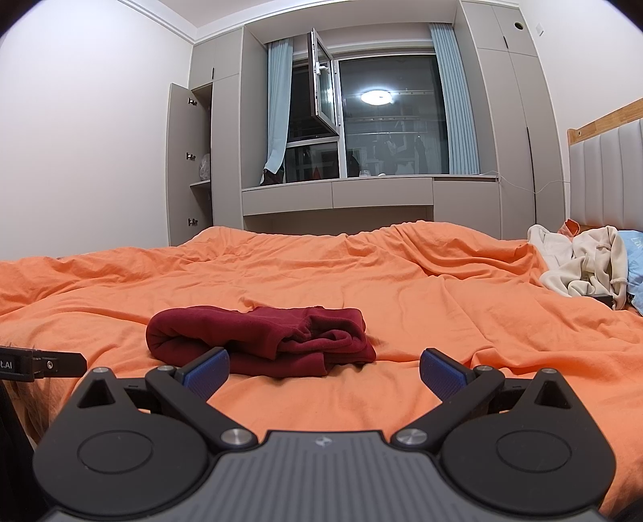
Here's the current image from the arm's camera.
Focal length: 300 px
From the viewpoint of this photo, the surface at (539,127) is 1.49 meters away.
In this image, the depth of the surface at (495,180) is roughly 1.68 meters.
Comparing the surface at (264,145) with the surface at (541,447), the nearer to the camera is the surface at (541,447).
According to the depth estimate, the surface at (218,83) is 2.01 meters from the camera.
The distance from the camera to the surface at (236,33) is 1.88 meters.
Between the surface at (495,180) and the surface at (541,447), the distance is 2.08 meters.
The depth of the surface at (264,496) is 0.04 meters.
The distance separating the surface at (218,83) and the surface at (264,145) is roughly 0.72 meters.
